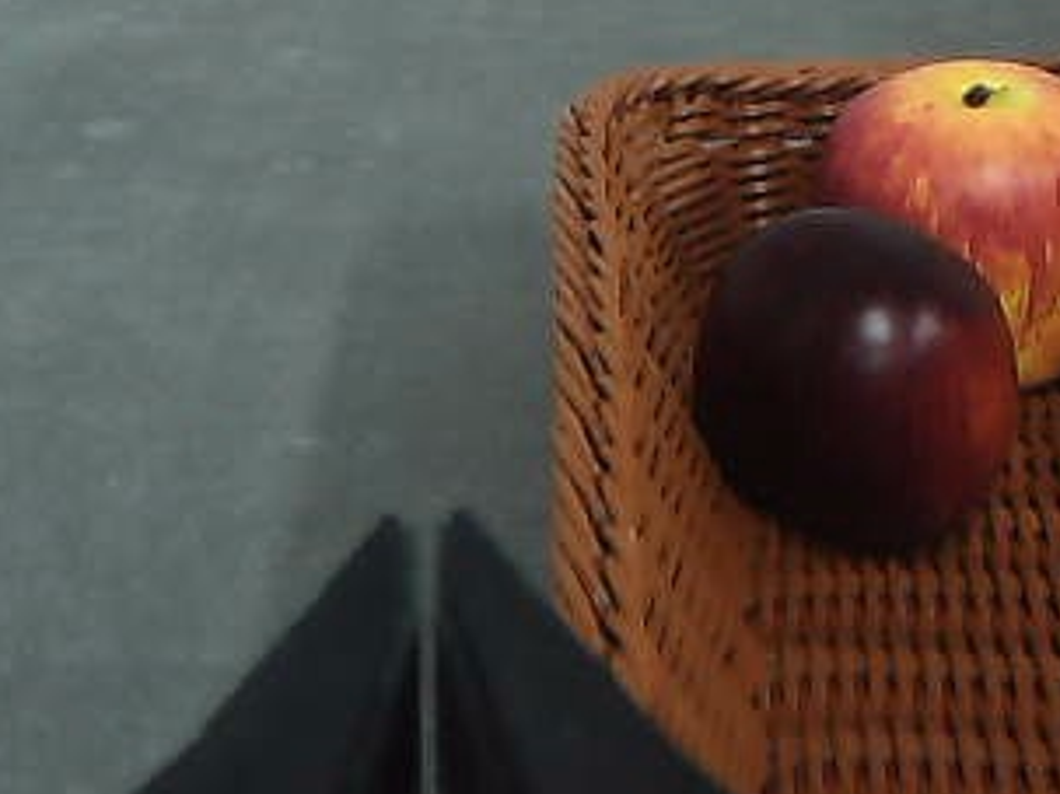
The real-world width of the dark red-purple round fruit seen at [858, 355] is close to 6 centimeters.
